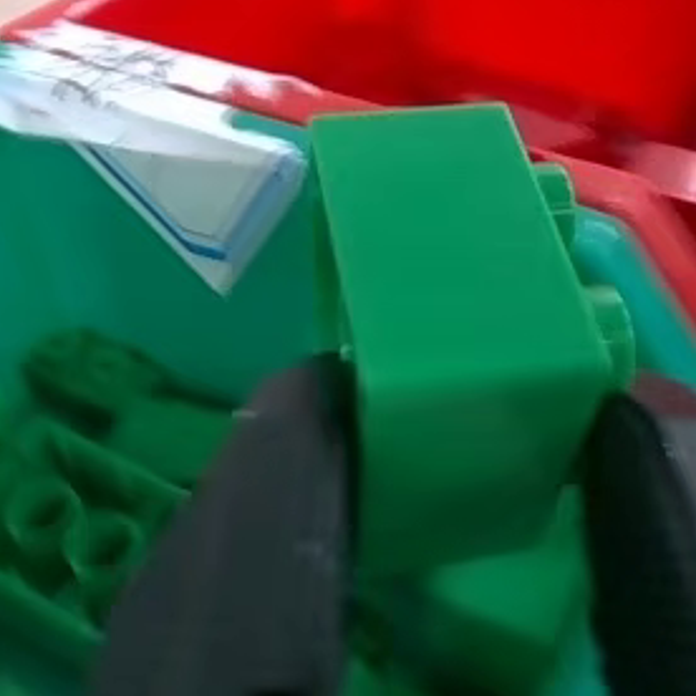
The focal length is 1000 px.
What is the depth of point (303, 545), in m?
0.07
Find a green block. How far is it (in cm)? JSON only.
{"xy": [457, 308], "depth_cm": 8.5}
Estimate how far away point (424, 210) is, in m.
0.09
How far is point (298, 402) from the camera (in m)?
0.09
